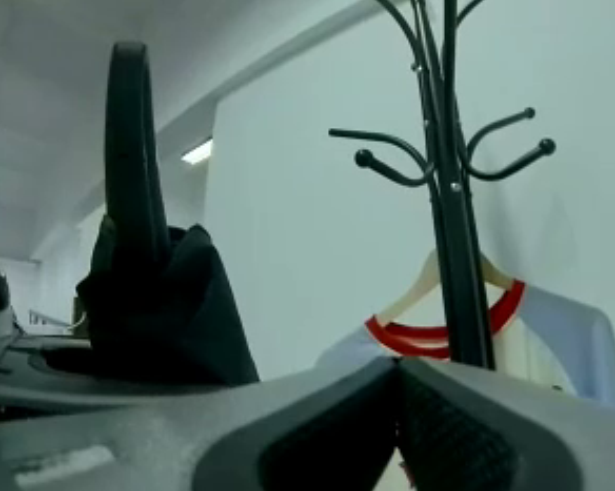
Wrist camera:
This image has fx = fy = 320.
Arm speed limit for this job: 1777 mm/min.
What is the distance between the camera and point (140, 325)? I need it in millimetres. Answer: 133
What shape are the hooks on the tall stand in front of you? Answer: Curved, with rounded tips
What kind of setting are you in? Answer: You are indoors, in a room with pale walls and a ceiling light.
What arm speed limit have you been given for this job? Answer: 1777 mm/min
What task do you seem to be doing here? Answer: Possibly handling hanging clothes
